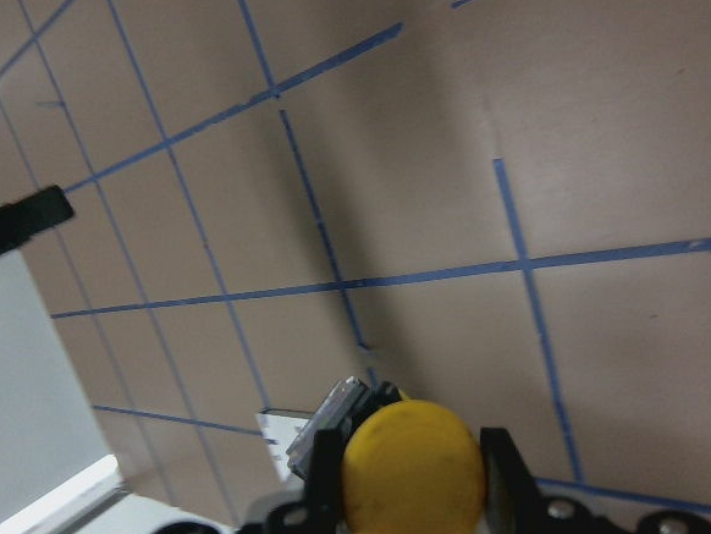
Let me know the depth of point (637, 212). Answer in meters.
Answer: 0.446 m
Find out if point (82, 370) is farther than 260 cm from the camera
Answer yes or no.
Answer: No
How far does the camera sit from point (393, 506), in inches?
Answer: 5.3 in
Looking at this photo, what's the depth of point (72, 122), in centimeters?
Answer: 94.1 cm
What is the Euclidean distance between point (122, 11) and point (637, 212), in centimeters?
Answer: 67.7 cm
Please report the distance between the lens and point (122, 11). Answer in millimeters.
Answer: 749 mm
